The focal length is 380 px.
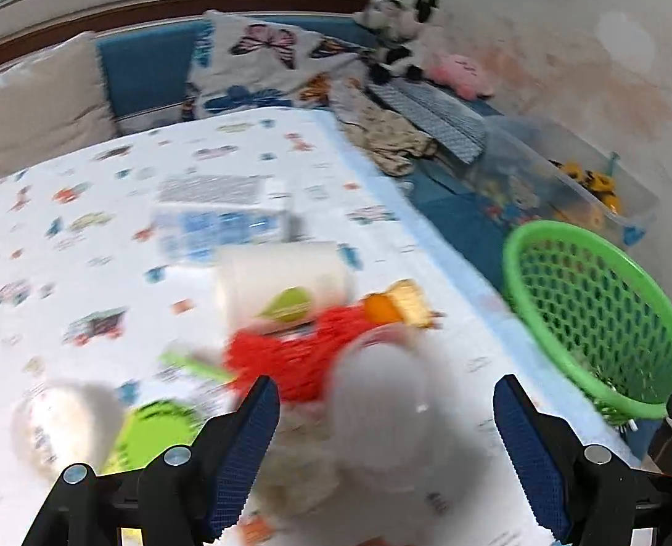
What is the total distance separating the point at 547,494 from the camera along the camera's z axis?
66 mm

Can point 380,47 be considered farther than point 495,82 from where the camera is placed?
Yes

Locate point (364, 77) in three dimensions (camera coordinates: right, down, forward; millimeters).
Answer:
(80, -679, 1193)

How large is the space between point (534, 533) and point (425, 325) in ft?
0.575

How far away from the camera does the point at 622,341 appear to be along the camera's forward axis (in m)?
0.399

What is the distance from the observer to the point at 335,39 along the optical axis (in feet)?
3.674

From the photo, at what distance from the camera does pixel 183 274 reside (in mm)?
296

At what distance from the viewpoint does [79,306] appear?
25.8cm

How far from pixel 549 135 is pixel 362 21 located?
793 millimetres

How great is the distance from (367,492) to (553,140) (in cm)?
108.9

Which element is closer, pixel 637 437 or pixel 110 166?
pixel 110 166

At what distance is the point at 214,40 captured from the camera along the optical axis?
3.098ft

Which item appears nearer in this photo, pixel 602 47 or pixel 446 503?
pixel 446 503

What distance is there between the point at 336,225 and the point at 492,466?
0.818 ft

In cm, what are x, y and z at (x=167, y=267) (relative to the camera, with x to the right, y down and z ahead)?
(-14.3, -0.6, 29.9)

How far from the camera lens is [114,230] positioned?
1.061ft

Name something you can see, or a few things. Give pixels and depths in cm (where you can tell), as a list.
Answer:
- red net [291, 357]
- green wrapper [156, 431]: 16.3 cm
- white paper cup [280, 284]: 22.9 cm
- blue-white carton [218, 228]: 27.5 cm
- patterned tablecloth [47, 259]
- clear plastic dome cup [378, 408]

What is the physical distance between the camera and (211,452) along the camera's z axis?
7.9 cm
